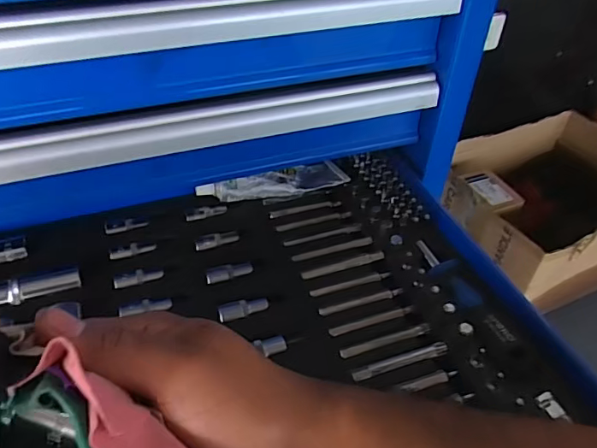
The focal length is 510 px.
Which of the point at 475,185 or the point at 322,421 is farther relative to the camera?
the point at 475,185

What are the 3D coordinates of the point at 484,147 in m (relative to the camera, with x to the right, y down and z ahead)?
(0.415, -0.171, 1.151)

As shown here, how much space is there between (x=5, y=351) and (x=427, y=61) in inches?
14.85

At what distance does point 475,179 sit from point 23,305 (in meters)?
0.94

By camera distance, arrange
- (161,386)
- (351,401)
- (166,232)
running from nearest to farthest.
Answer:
(161,386)
(351,401)
(166,232)

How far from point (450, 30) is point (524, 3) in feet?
3.04

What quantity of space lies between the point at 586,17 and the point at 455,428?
45.46 inches

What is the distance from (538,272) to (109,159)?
78.8 centimetres

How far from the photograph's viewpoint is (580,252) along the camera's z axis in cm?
94.3

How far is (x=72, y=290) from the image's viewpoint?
392 millimetres

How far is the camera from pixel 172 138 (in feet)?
1.30

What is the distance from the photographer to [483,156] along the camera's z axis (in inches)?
45.69

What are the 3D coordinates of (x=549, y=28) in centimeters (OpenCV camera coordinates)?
(56.1, -43.7, 115.1)

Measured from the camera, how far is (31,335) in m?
0.19

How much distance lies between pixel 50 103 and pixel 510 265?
860 millimetres

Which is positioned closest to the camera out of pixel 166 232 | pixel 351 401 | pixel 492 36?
pixel 351 401

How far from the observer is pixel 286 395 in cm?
21.0

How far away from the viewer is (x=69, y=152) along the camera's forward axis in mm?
361

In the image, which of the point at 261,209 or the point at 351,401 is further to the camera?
the point at 261,209

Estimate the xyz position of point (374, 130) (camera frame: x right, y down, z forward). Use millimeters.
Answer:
(71, -88, 484)

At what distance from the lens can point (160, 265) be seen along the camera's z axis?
0.42 meters

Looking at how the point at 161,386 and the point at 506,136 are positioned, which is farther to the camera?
the point at 506,136

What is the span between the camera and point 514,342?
35.6cm
